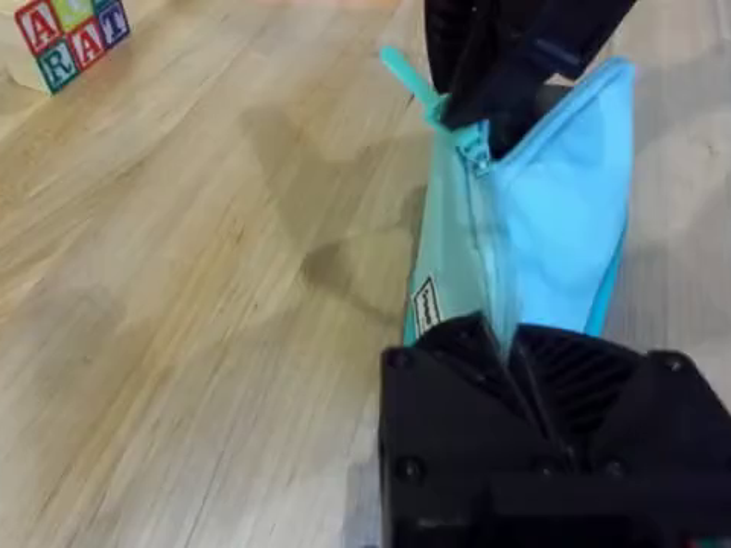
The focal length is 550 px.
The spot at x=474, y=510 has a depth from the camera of 97 millimeters.
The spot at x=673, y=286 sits 308 millimeters from the camera.
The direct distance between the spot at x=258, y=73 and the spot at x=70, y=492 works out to 297 millimeters.
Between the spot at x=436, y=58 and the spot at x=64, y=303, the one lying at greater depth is the spot at x=64, y=303.
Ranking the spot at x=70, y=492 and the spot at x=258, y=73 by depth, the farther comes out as the spot at x=258, y=73.
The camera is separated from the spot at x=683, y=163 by 368 millimeters.
